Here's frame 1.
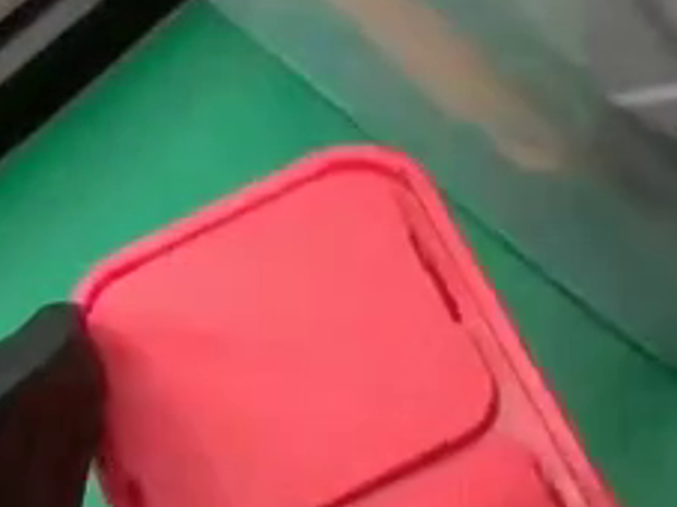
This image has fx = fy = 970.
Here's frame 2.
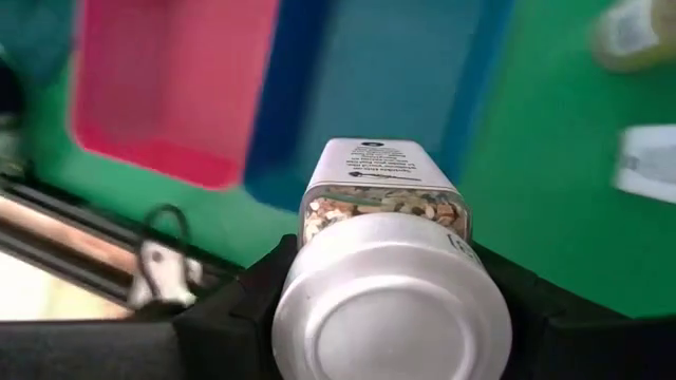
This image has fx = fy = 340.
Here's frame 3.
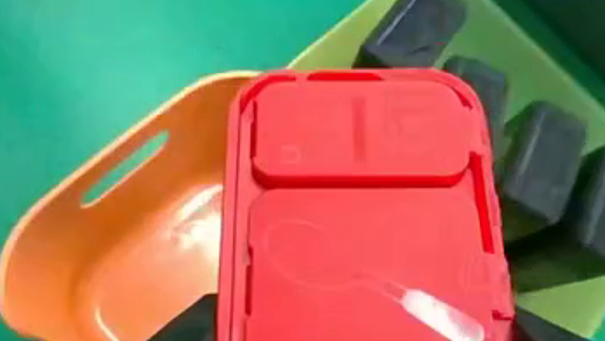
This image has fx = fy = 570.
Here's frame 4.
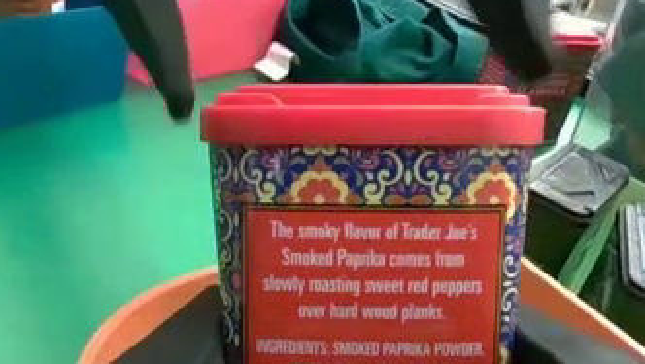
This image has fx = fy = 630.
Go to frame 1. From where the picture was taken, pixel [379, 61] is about 0.176 metres away.
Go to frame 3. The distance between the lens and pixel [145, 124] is 0.223 metres.
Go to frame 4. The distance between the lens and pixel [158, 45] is 0.132 metres.
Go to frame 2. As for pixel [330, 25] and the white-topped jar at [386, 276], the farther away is pixel [330, 25].
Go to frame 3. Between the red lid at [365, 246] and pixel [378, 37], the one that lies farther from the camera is pixel [378, 37].
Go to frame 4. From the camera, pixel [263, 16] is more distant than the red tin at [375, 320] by 0.386 metres.
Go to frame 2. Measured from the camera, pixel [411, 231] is 0.064 metres away.
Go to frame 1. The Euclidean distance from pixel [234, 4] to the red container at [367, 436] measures 0.134 metres.
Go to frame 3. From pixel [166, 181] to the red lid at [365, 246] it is 0.192 metres.
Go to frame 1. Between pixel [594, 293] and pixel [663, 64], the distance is 0.078 metres.
